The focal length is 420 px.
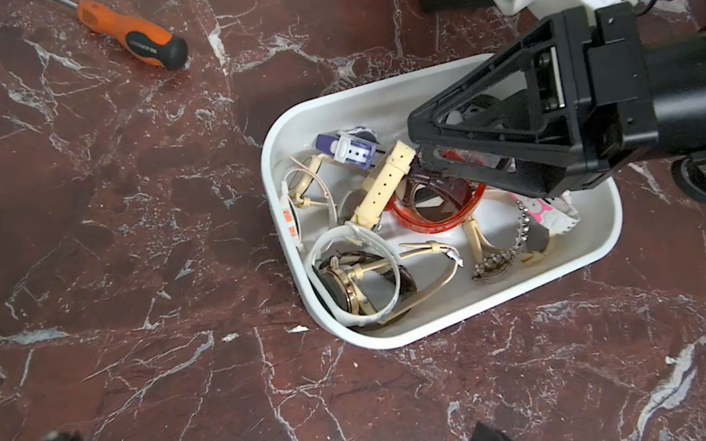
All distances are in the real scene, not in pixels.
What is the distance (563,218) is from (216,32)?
32.2cm

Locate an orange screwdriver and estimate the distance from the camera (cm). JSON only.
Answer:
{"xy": [132, 37], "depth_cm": 31.4}

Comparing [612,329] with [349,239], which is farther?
[612,329]

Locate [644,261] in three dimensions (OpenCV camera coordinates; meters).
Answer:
(0.245, 0.033, 0.417)

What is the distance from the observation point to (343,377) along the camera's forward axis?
12.01 inches

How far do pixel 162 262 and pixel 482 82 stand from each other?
23.4cm

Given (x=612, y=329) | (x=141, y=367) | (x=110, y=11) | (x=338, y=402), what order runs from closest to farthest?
(x=141, y=367)
(x=338, y=402)
(x=110, y=11)
(x=612, y=329)

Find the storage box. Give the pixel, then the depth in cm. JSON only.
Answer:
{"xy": [278, 150], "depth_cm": 28.7}

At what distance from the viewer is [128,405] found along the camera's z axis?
25.6 centimetres

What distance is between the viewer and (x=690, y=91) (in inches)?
8.89

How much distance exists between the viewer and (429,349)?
0.332 m

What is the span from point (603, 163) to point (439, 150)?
8.6 cm

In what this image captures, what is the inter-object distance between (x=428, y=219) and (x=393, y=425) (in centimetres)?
14.8

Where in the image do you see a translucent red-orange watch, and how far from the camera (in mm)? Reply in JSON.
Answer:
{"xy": [452, 218], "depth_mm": 346}

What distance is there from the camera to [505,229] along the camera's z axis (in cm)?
38.1

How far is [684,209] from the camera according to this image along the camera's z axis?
45.0cm

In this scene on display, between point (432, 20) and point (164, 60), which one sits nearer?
point (164, 60)

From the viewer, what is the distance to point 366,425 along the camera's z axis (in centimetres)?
30.0

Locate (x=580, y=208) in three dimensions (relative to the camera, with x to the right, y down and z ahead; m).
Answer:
(0.168, -0.009, 0.359)

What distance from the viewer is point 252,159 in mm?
338
